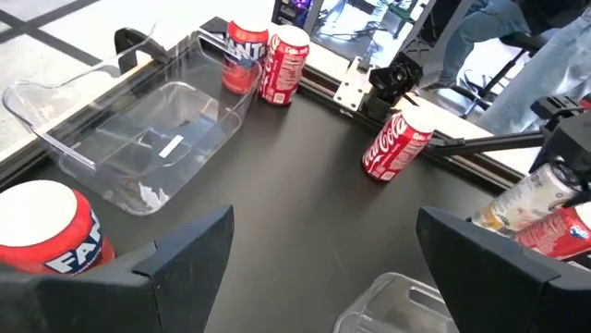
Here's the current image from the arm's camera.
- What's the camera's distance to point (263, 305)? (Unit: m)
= 0.344
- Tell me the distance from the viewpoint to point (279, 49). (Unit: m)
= 0.459
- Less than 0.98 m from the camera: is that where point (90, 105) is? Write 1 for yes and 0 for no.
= 1
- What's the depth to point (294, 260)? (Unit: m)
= 0.387
